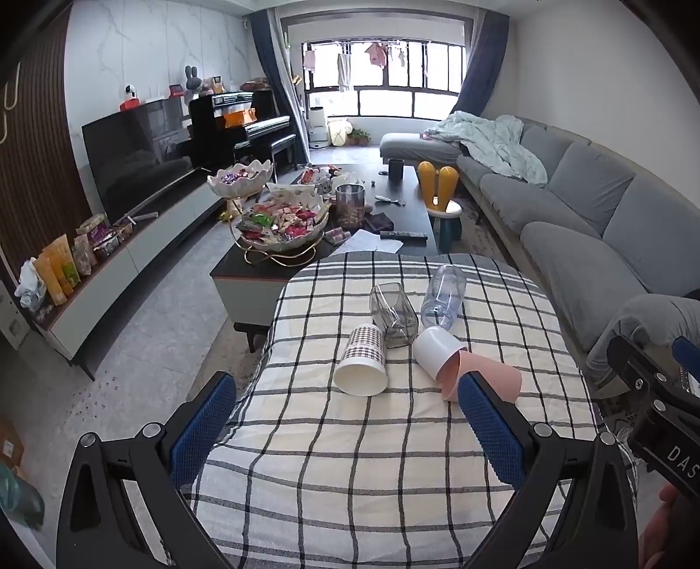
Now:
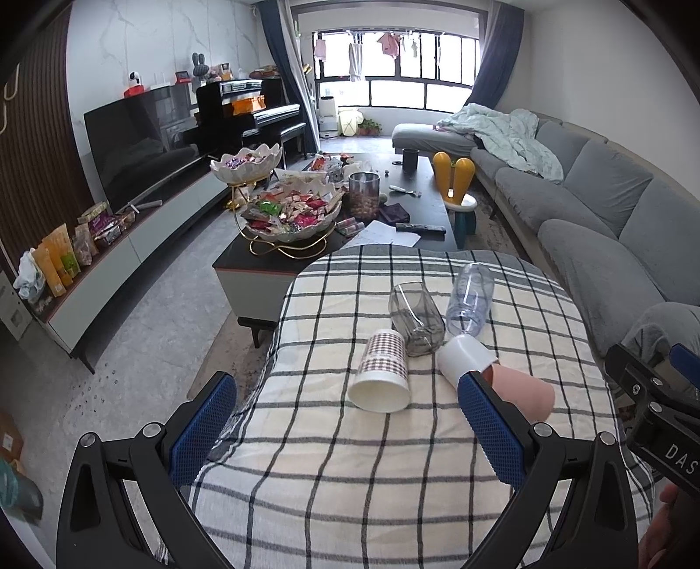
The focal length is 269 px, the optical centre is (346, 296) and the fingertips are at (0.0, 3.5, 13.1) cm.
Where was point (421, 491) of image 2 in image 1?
[401, 465]
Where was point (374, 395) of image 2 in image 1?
[355, 378]
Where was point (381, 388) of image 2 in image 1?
[361, 372]
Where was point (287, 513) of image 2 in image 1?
[282, 483]
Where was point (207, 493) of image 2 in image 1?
[211, 468]
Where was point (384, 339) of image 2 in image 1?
[364, 332]
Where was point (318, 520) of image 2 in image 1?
[309, 490]
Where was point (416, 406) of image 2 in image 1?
[394, 391]
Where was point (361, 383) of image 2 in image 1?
[343, 368]
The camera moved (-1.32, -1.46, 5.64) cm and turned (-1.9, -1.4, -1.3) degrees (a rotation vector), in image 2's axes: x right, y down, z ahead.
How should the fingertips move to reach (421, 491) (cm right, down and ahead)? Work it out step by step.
In image 1: (401, 465)
Lens distortion: too large to triangulate
Depth by eye ≈ 23.5 cm
Right of the camera ≈ 8.5 cm
Down from the camera ≈ 21.9 cm
Offset = (right, down, depth) - fingertips = (8.5, 21.9, 23.5) - (0.0, 3.5, 13.1) = (8.5, 18.4, 10.4) cm
Between the fingers? no
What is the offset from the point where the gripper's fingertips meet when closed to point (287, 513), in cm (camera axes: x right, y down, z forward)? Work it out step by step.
In image 1: (282, 483)
Lens distortion: too large to triangulate
Depth by eye ≈ 21.3 cm
Right of the camera ≈ -6.3 cm
Down from the camera ≈ 23.1 cm
Offset = (right, down, depth) - fingertips = (-6.3, 23.1, 21.3) - (0.0, 3.5, 13.1) = (-6.3, 19.6, 8.2) cm
Between the fingers? no
